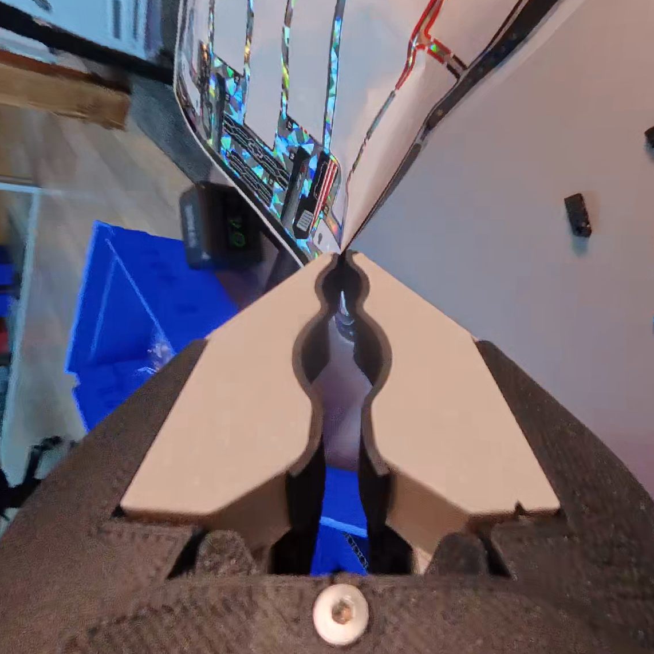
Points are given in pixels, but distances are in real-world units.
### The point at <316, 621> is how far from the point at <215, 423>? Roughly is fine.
4 cm

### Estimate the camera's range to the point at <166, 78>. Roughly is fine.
175 cm

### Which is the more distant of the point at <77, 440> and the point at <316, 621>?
The point at <77, 440>

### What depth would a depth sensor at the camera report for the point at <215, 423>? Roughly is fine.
8 cm

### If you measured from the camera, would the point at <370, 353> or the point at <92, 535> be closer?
The point at <92, 535>

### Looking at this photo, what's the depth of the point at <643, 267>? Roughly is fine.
22 cm

